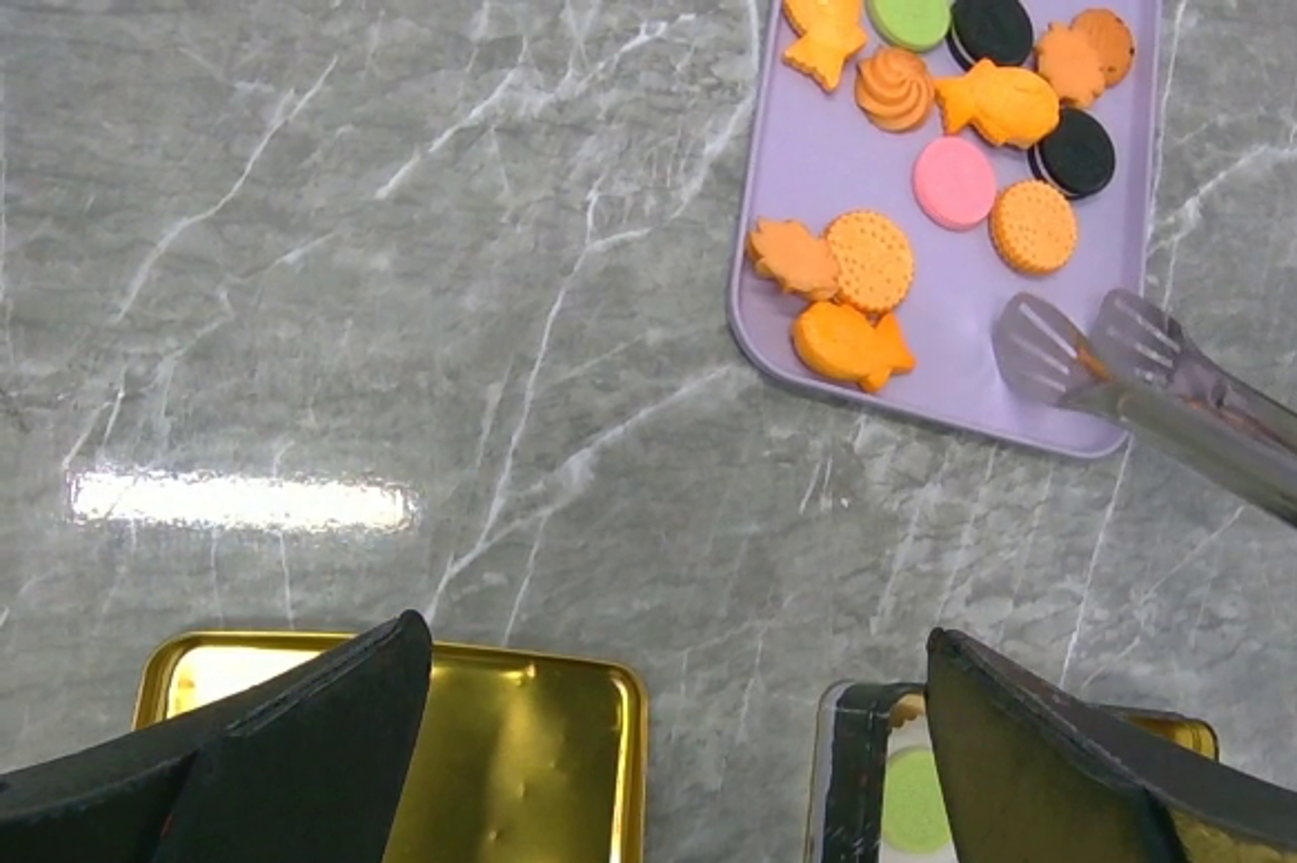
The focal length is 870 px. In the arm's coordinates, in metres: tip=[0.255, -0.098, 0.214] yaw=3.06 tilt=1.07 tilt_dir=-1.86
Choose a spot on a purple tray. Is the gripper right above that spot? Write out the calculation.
Purple tray: pixel (817, 165)
Spot straight below the gripper: (514, 654)
Offset right in the picture ≈ 0.128 m
Offset up in the picture ≈ 0.227 m
Picture right, in the arm's axes = (cos(yaw), sin(yaw)) = (cos(3.06), sin(3.06)) = (-0.997, 0.082)
Picture up, in the arm's axes = (-sin(yaw), cos(yaw)) = (-0.082, -0.997)
Move = offset right × picture right + offset up × picture up = 0.128 × (-0.997, 0.082) + 0.227 × (-0.082, -0.997) = (-0.146, -0.216) m
Goal = tip + move = (0.255, -0.098) + (-0.146, -0.216) = (0.109, -0.314) m
Length of the move = √((-0.146)² + (-0.216)²) = 0.261 m
Lined up (within 0.02 m)? 0.261 ≥ 0.02, so no
